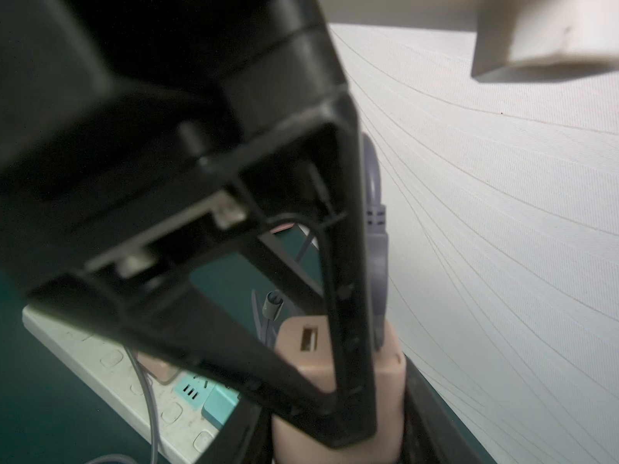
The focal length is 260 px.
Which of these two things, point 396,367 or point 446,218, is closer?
point 396,367

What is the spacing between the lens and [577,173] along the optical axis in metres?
0.350

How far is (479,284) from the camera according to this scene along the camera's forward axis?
0.454 m

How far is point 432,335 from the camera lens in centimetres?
52.3

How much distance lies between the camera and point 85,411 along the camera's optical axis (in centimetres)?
28.4

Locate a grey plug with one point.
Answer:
(373, 240)

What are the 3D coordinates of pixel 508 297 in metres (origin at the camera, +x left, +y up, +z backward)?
(-0.347, -0.107, -0.425)

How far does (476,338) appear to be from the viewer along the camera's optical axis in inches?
18.36

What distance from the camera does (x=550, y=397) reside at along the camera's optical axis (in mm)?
394

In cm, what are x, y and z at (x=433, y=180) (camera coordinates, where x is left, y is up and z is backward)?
(-24.4, 9.3, -48.6)

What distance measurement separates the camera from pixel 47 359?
30.2 cm

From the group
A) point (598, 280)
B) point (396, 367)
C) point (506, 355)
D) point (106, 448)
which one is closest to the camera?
point (396, 367)

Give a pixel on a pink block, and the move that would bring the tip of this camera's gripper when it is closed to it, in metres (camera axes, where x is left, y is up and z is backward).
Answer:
(301, 359), offset (0.012, 0.017, 0.025)

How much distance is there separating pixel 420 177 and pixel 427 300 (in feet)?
0.776

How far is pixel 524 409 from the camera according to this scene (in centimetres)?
42.0

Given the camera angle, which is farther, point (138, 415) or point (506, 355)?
point (506, 355)

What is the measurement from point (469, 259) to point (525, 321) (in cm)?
12.7

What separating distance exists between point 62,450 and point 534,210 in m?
0.637
